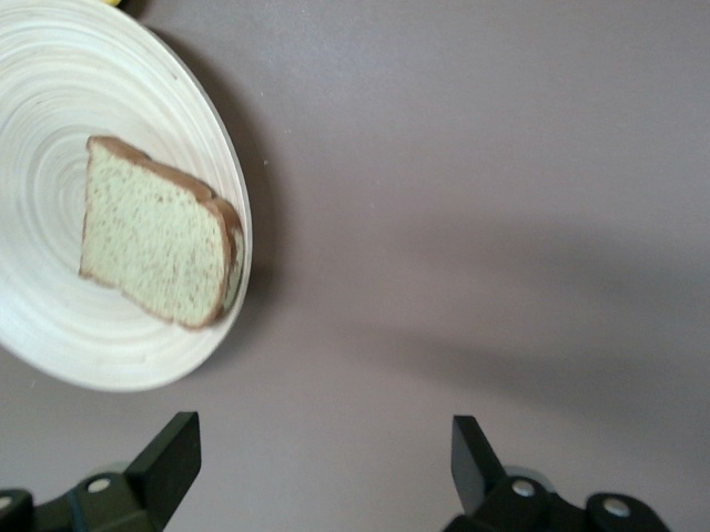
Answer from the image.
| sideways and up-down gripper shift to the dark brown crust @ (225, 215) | Left by 7.7 cm; up by 8.0 cm. |
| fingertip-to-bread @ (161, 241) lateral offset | Left by 13.4 cm. |
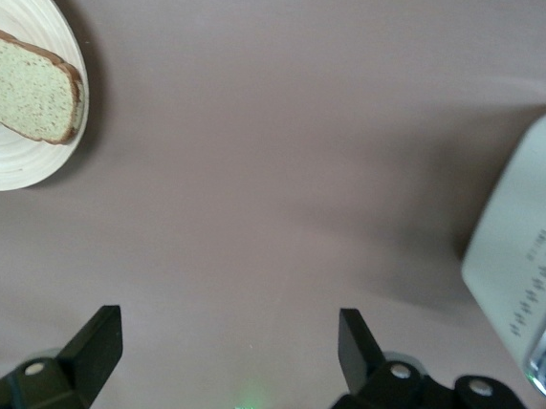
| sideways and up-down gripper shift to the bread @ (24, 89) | Left by 27.6 cm; up by 13.9 cm. |
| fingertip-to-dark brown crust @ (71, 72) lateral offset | Left by 20.6 cm. |
